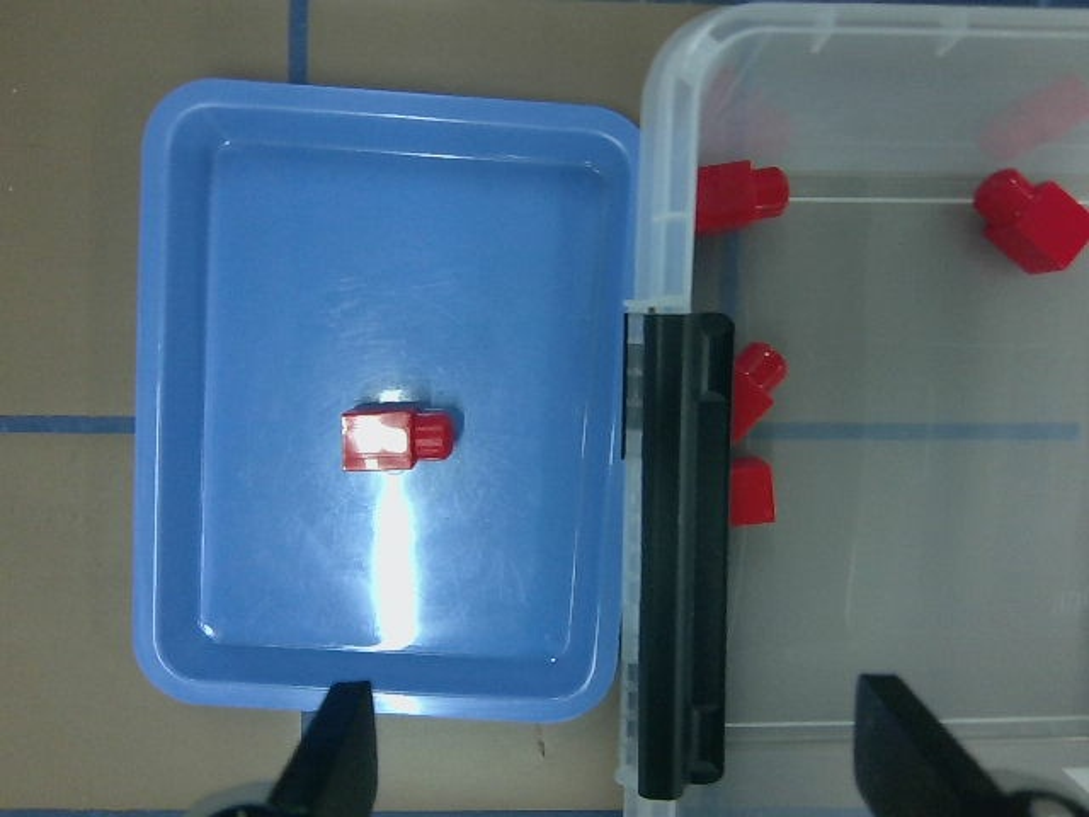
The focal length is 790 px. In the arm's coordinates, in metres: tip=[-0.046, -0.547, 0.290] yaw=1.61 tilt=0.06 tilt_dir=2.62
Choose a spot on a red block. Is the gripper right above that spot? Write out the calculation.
Red block: at (1038, 225)
Spot straight below the gripper: (560, 478)
Error right in the image ≈ 0.247 m
Error up in the image ≈ 0.131 m
Image right, in the arm's axes = (cos(yaw), sin(yaw)) = (cos(1.61), sin(1.61)) = (-0.039, 0.999)
Image up, in the arm's axes = (-sin(yaw), cos(yaw)) = (-0.999, -0.039)
Move = error right × image right + error up × image up = 0.247 × (-0.039, 0.999) + 0.131 × (-0.999, -0.039) = (-0.141, 0.242) m
New position = tip + move = (-0.046, -0.547) + (-0.141, 0.242) = (-0.187, -0.305) m
Distance to move = √((-0.141)² + 0.242²) = 0.280 m
Lined up (within 0.02 m)? 0.280 ≥ 0.02, so no
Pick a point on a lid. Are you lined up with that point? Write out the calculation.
Lid: at (353, 247)
Spot straight below the gripper: (560, 478)
Error right in the image ≈ -0.112 m
Error up in the image ≈ 0.132 m
Image right, in the arm's axes = (cos(yaw), sin(yaw)) = (cos(1.61), sin(1.61)) = (-0.039, 0.999)
Image up, in the arm's axes = (-sin(yaw), cos(yaw)) = (-0.999, -0.039)
Move = error right × image right + error up × image up = -0.112 × (-0.039, 0.999) + 0.132 × (-0.999, -0.039) = (-0.128, -0.117) m
New position = tip + move = (-0.046, -0.547) + (-0.128, -0.117) = (-0.174, -0.664) m
Distance to move = √((-0.128)² + (-0.117)²) = 0.173 m
Lined up (within 0.02 m)? 0.173 ≥ 0.02, so no
